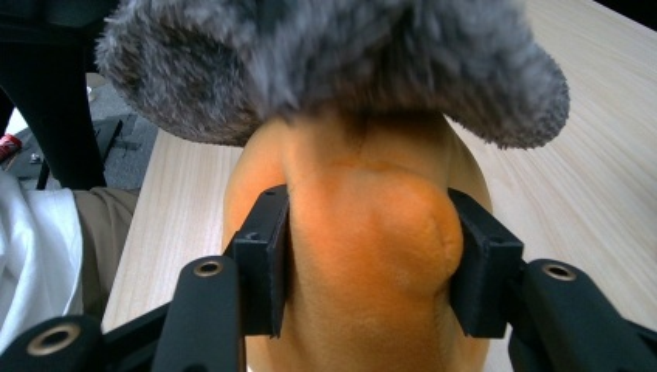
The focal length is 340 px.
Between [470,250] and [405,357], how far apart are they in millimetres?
28

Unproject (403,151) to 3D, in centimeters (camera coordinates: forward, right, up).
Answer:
(8.4, 1.9, 0.9)

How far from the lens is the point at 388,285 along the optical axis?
2.90 inches

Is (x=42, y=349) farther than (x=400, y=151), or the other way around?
(x=400, y=151)

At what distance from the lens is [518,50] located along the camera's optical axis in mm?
71

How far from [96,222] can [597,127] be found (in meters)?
0.452

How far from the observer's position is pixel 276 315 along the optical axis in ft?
0.254

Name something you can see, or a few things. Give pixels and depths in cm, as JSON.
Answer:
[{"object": "orange plush", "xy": [364, 225], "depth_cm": 7.5}, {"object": "grey fur", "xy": [326, 62], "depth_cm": 6.6}]

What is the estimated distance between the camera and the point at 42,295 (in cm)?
24.7

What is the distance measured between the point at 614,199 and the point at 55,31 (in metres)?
0.478

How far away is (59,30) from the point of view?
30.4 cm

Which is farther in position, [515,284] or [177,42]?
[177,42]

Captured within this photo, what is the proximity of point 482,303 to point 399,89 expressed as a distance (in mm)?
52

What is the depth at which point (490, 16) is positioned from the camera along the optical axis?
0.069 metres

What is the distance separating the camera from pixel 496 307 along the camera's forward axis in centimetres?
7.4

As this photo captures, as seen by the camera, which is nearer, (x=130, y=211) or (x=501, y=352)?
(x=501, y=352)

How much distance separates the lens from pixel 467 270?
0.077 meters

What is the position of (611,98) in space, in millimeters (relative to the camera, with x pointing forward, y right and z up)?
(325, 275, 85)
